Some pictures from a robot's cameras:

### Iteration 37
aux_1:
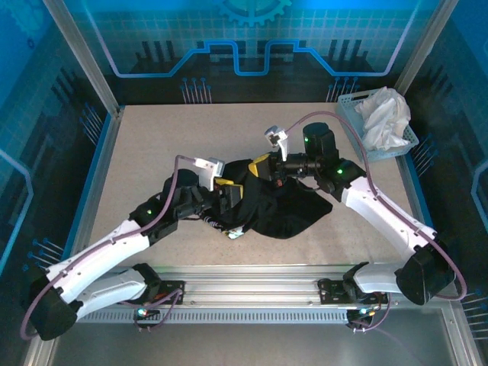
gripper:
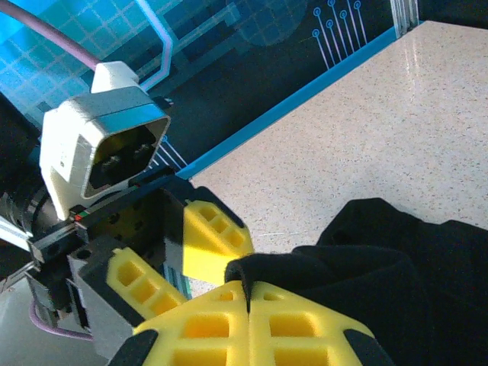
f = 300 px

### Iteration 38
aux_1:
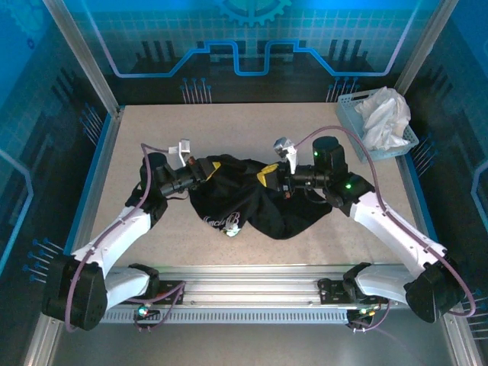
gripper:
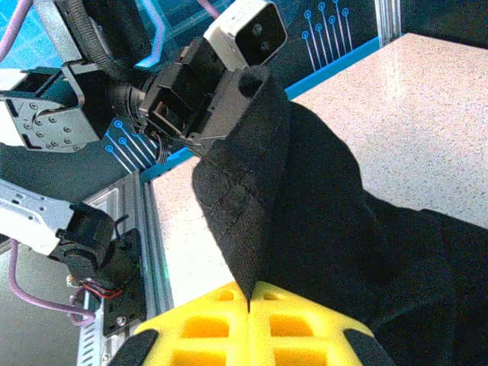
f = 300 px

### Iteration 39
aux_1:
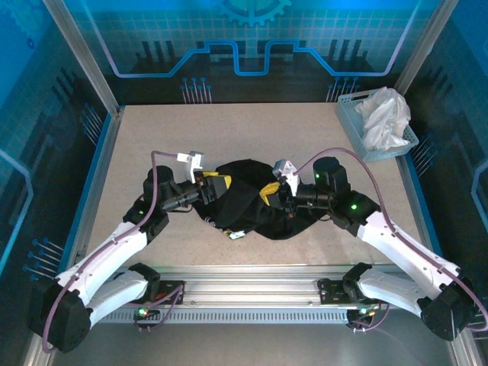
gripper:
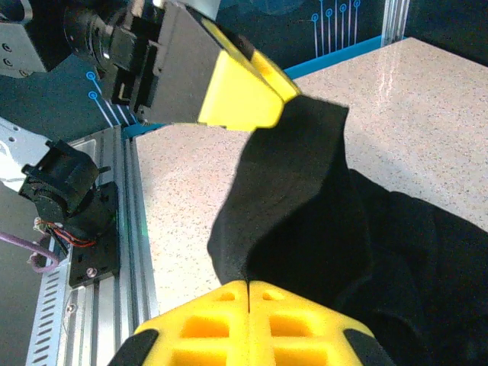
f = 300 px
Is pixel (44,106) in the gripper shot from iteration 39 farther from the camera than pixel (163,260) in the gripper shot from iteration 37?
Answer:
Yep.
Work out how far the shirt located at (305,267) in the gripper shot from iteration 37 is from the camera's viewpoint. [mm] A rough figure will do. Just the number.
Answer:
102
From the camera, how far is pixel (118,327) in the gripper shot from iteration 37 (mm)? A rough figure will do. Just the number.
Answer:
124
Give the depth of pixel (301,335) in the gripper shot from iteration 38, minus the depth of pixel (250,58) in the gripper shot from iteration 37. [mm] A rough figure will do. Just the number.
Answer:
-593
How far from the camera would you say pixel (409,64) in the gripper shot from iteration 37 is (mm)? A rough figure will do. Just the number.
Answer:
588
